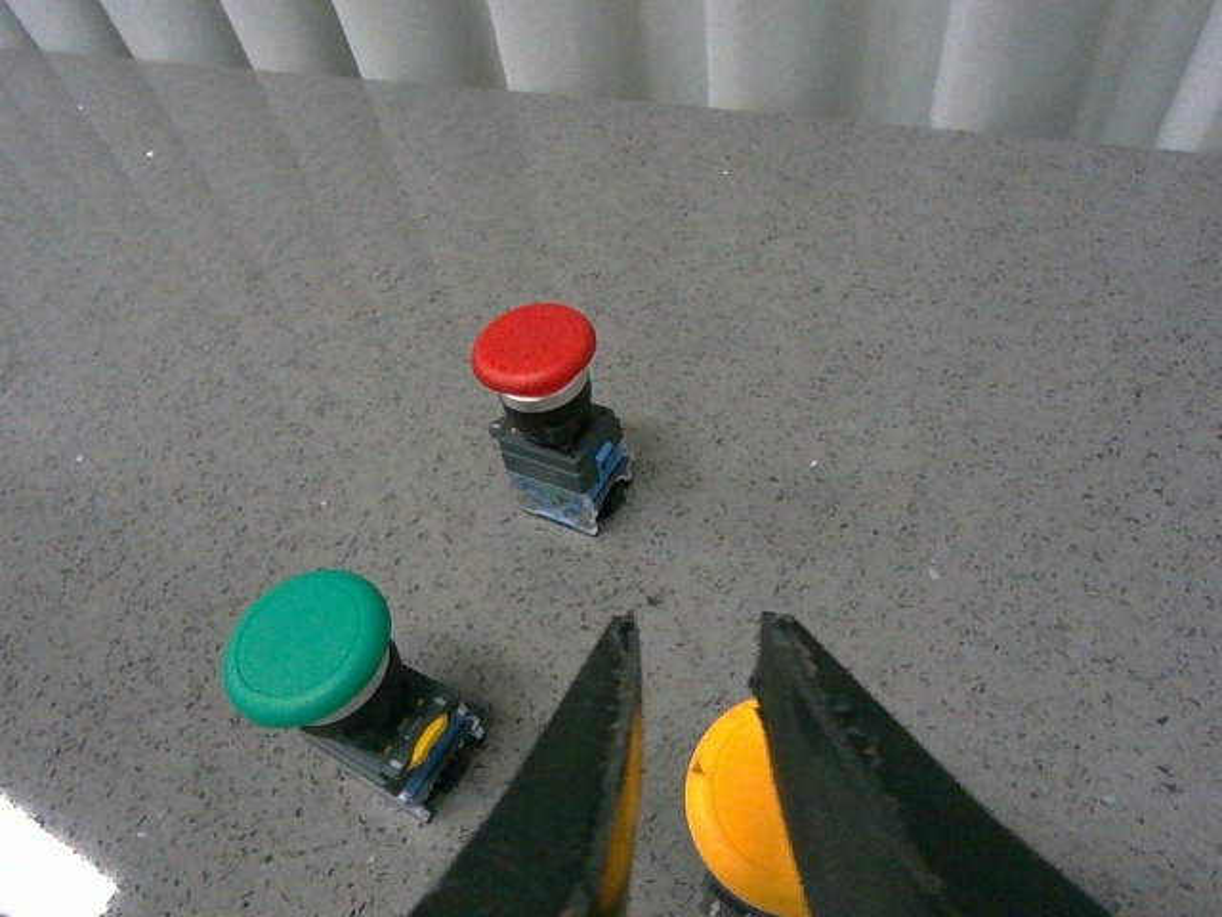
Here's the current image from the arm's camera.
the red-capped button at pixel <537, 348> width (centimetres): 3.6
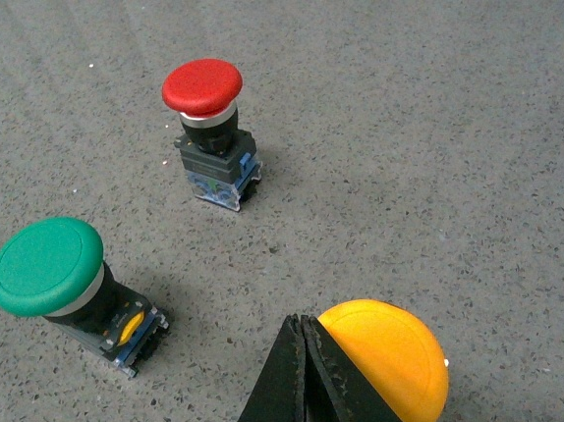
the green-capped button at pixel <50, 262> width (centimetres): 3.7
